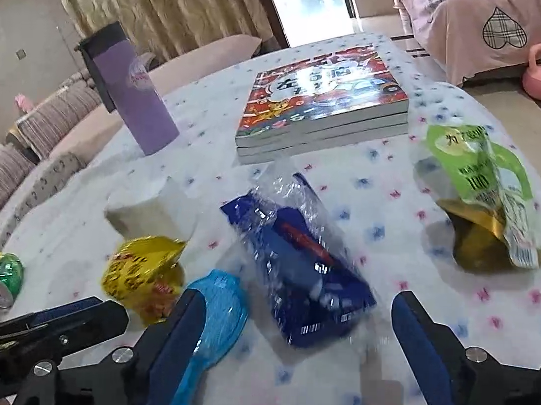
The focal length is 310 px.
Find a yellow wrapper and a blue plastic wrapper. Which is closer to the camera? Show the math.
Yellow wrapper: at (143, 276), depth ≈ 16.1 cm
Blue plastic wrapper: at (319, 296), depth ≈ 13.2 cm
Depths: 13.2 < 16.1
Closer: blue plastic wrapper
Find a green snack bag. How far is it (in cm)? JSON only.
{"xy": [486, 174], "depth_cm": 15.6}
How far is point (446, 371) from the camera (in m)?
0.07
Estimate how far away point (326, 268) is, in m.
0.14
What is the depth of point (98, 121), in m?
1.50
